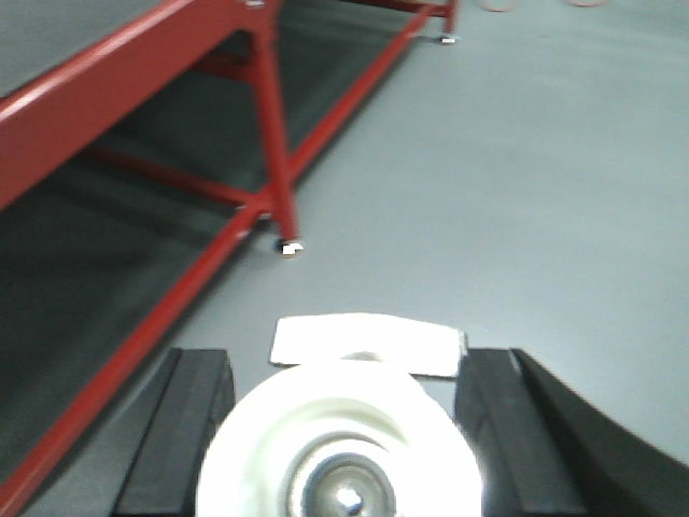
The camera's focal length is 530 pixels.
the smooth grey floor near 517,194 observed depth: 1.63 meters
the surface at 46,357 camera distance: 1.29 meters
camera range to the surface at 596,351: 1.27 meters
